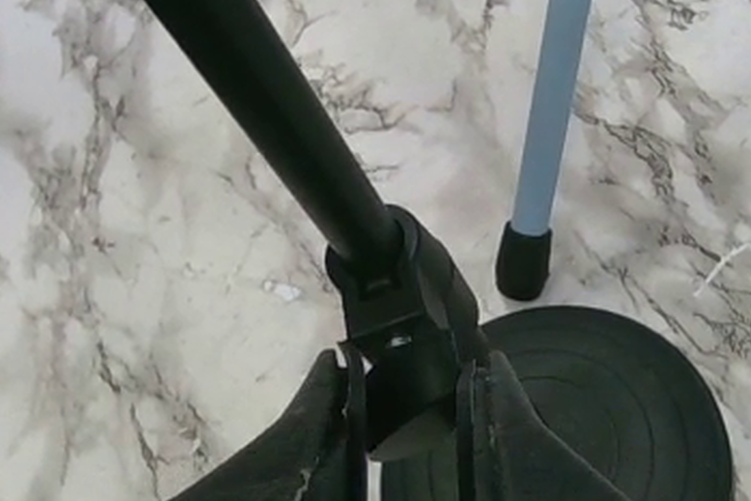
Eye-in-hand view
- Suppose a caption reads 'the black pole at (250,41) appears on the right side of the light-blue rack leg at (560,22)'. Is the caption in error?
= yes
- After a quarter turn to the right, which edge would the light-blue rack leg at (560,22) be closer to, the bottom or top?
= bottom
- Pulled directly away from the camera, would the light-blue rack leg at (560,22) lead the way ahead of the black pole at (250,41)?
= yes
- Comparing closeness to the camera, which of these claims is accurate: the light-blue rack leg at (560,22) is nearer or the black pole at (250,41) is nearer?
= the black pole is nearer
